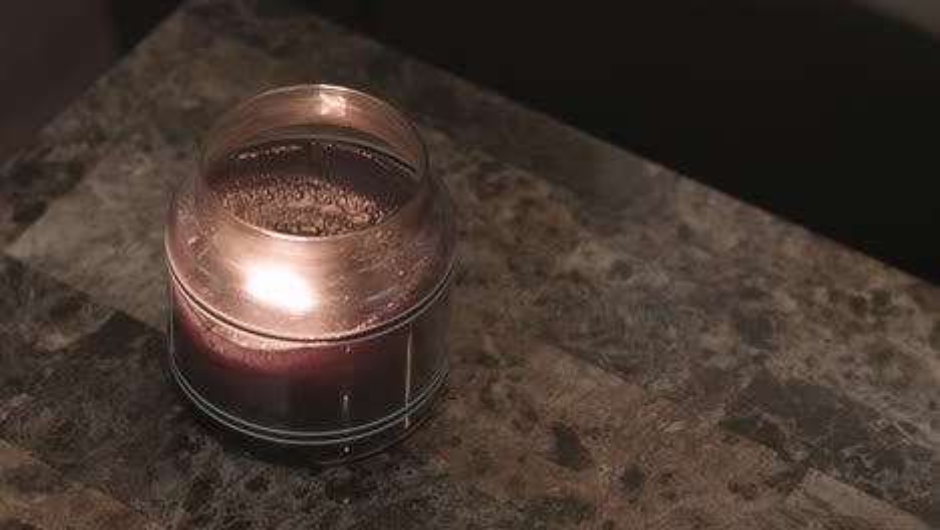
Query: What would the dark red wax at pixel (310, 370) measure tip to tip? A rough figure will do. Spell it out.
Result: nine centimetres
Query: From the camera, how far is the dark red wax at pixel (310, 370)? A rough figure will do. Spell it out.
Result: seventy-one centimetres
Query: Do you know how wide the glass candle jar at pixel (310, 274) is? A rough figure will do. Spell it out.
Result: ten centimetres
